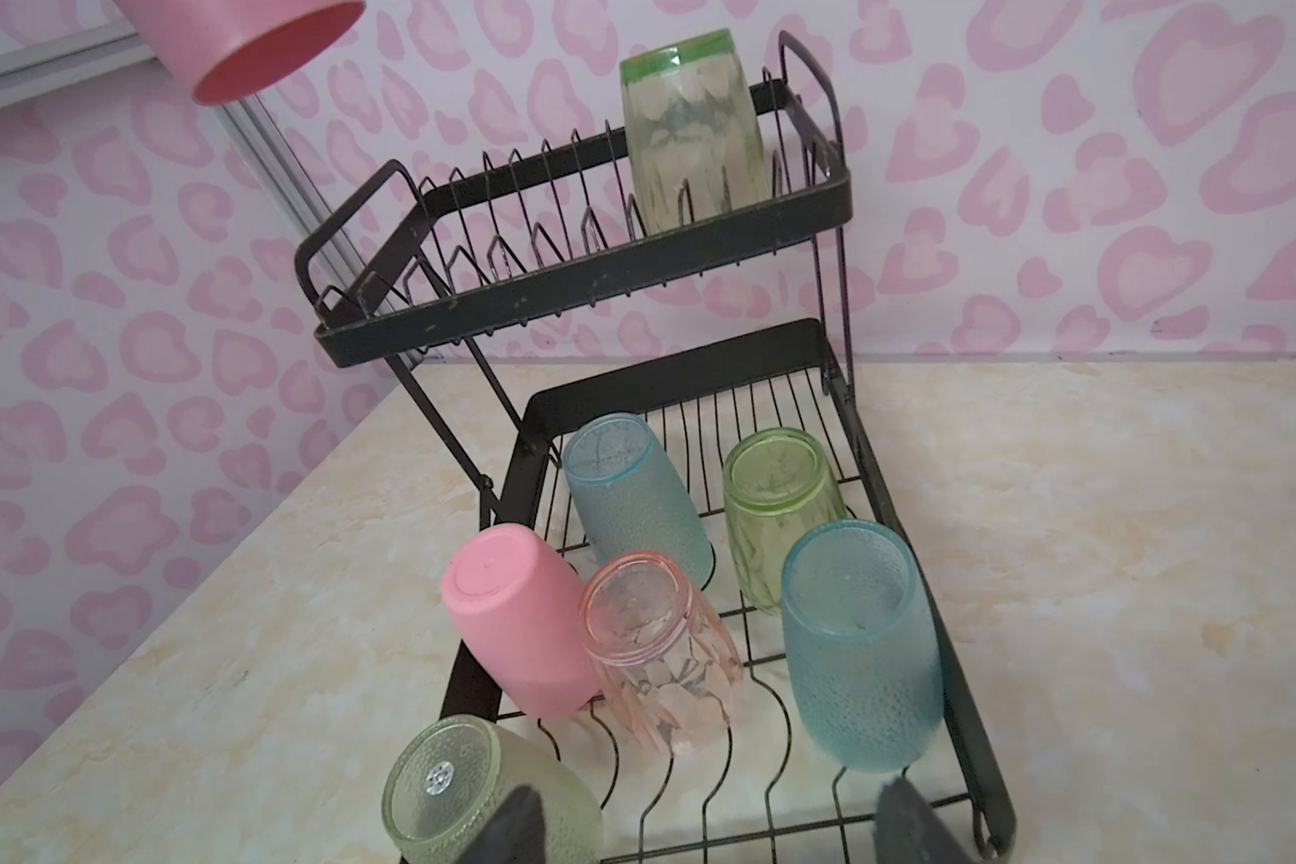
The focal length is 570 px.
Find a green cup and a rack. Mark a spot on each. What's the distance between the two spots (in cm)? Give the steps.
Green cup: pixel (692, 135), depth ≈ 29.8 cm
Rack: pixel (581, 280), depth ≈ 26.6 cm
Gap in the image plane ≈ 9.6 cm
Depth gap = 29.8 - 26.6 = 3.2 cm
Distance = sqrt(gap in the image plane^2 + depth gap^2) = sqrt(9.6^2 + 3.2^2) = 10.1 cm
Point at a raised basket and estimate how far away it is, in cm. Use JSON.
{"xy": [811, 198], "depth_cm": 24.9}
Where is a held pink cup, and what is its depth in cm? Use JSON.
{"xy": [262, 29], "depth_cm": 20.4}
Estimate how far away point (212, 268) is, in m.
0.661
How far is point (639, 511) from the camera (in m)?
0.345
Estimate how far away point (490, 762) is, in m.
0.250
